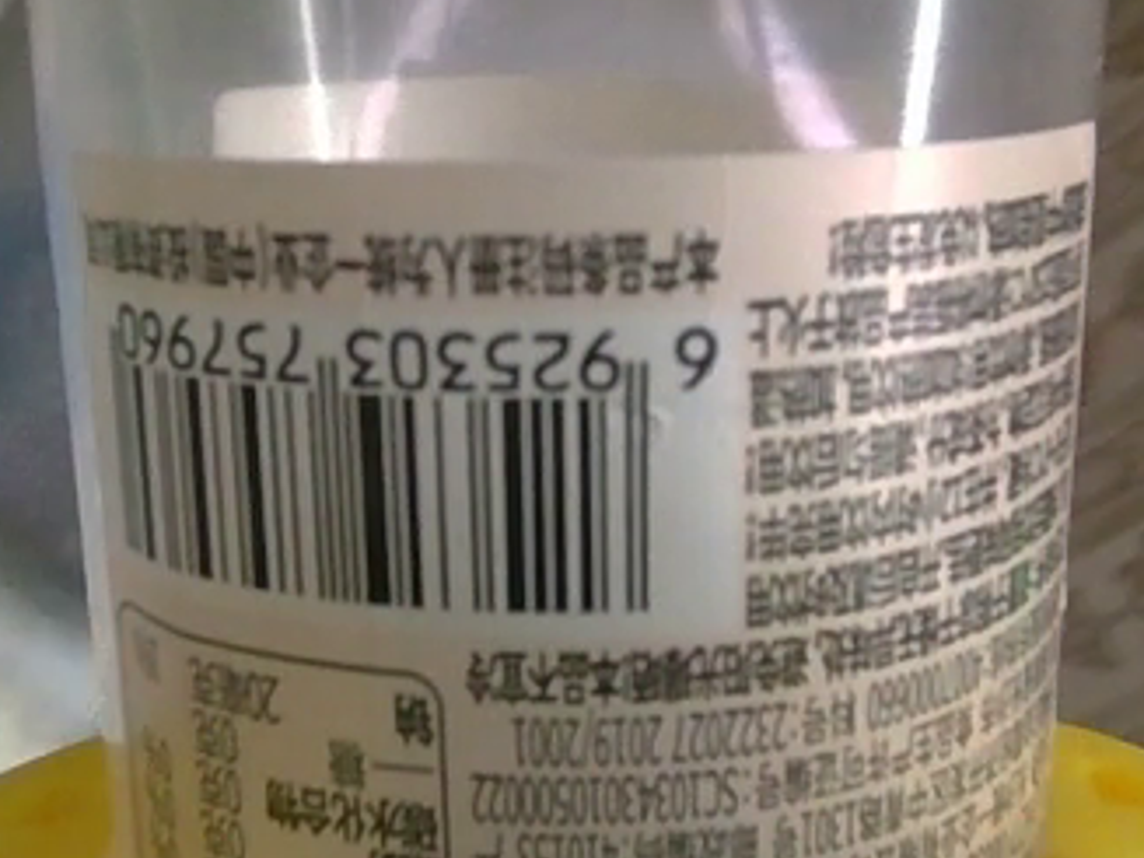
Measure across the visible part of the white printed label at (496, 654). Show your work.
Actual size ≈ 4.9 cm
Opposite edges: (123, 665), (1053, 638)
Size in pixels = √((1053 - 123)² + (665 - 638)²) = 930 px
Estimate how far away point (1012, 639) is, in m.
0.07
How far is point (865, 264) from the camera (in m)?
0.06
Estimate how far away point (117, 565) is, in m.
0.07
